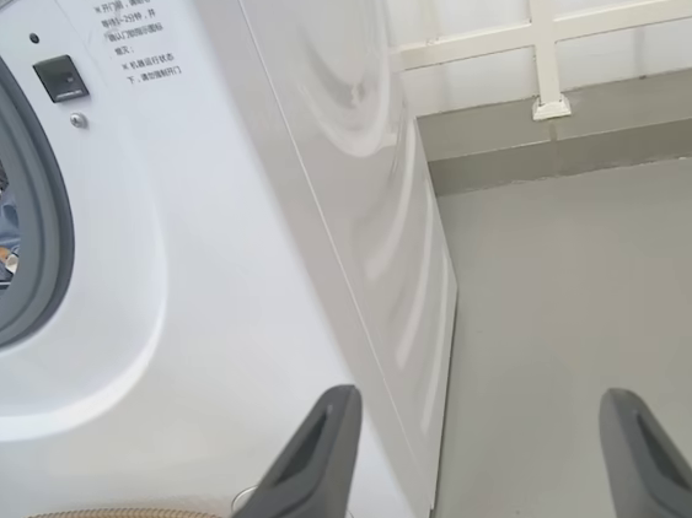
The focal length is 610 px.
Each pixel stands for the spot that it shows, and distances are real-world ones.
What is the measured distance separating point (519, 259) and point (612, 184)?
261 mm

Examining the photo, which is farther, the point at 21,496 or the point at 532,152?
the point at 532,152

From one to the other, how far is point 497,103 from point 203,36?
36.83 inches

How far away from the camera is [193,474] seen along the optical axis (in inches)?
20.25

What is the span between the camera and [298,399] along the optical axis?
0.441 m

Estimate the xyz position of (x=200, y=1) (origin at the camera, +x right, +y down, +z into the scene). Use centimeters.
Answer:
(-6.7, -12.3, 31.2)

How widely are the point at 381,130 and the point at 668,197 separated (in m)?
0.585

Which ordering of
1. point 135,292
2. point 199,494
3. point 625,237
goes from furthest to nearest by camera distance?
point 625,237
point 199,494
point 135,292

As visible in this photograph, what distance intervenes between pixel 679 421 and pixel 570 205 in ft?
1.655

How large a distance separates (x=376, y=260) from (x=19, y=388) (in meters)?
0.301

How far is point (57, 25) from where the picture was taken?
34.3 cm

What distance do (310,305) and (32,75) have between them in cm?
19.5

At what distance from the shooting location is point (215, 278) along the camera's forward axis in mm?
391

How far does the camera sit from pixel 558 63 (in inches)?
43.61

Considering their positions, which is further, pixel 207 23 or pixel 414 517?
pixel 414 517

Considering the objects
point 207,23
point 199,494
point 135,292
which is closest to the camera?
point 207,23

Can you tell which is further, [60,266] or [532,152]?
[532,152]

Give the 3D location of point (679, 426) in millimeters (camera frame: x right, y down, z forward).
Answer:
(329, 167, 541)

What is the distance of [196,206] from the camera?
365 millimetres

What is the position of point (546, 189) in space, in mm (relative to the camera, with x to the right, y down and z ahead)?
(363, -129, 1061)

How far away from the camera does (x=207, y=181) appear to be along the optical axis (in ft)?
1.162

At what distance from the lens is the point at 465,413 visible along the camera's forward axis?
660 millimetres

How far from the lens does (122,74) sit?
0.330 meters
